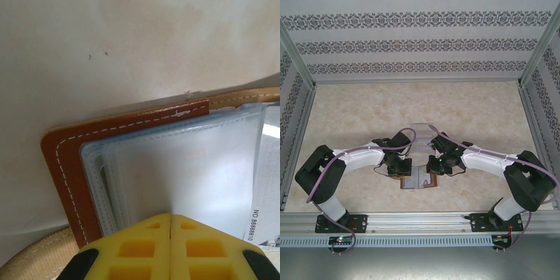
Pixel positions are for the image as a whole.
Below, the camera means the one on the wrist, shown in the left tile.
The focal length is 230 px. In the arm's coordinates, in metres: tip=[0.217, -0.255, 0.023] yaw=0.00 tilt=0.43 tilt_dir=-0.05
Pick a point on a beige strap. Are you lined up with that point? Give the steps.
Beige strap: at (27, 256)
Where the gripper would land: (159, 207)
Gap right in the image: about -0.054 m
Gap up in the image: about -0.002 m
Image right, in the arm's axes = (cos(yaw), sin(yaw)) = (cos(0.00), sin(0.00)) = (1.000, 0.000)
Image up, in the arm's axes = (-sin(yaw), cos(yaw)) = (0.000, 1.000)
Move = gap right * image right + gap up * image up = -0.054 * (1.000, 0.000) + (-0.002) * (0.000, 1.000) = (-0.054, -0.002) m
New position = tip + move = (0.217, -0.255) + (-0.054, -0.002) = (0.163, -0.257) m
Distance to move = sqrt((-0.054)^2 + (-0.002)^2) = 0.054 m
Lined up (within 0.02 m)? 0.054 >= 0.02, so no
